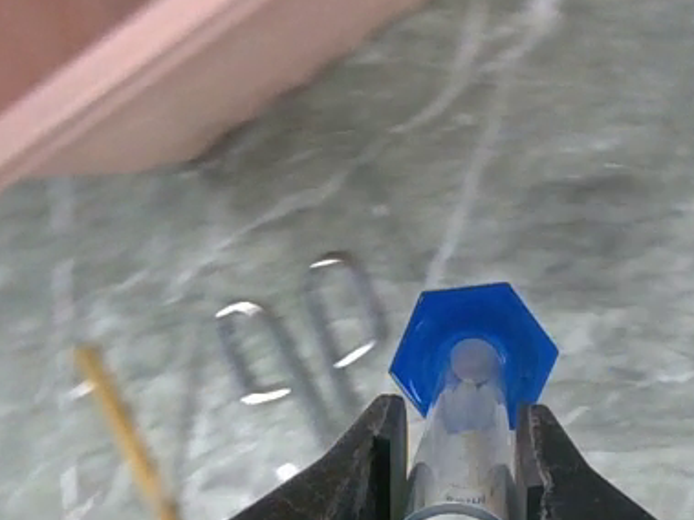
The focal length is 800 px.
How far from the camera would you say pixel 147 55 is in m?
0.23

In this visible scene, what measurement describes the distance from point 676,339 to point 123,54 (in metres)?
0.23

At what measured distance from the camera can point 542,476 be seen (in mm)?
97

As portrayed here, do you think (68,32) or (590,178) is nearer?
(590,178)

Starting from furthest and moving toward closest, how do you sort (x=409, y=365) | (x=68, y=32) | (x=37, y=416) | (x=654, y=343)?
(x=37, y=416) > (x=68, y=32) > (x=654, y=343) > (x=409, y=365)

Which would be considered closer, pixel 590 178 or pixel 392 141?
pixel 590 178

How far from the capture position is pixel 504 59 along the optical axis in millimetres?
334

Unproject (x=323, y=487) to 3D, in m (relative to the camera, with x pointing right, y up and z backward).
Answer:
(-0.003, -0.028, -0.099)

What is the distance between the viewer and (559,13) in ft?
1.07

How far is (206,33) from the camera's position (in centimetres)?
22.6

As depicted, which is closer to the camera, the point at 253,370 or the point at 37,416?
the point at 253,370

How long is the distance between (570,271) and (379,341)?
9.1 centimetres

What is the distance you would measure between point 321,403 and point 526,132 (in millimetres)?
153

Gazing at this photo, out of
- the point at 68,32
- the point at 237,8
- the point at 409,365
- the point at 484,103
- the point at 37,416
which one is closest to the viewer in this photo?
the point at 237,8

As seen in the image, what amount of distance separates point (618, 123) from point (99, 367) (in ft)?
0.89

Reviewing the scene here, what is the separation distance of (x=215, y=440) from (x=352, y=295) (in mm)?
100

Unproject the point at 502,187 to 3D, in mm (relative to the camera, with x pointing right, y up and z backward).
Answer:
(67, 31, -337)

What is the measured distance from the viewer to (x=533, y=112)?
331 millimetres

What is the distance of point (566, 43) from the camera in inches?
12.77

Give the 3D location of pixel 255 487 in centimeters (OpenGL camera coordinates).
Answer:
(-4.2, -10.9, -38.6)

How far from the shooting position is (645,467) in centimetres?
32.0

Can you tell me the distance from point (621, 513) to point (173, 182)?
0.33 metres

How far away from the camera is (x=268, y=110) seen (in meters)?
0.37
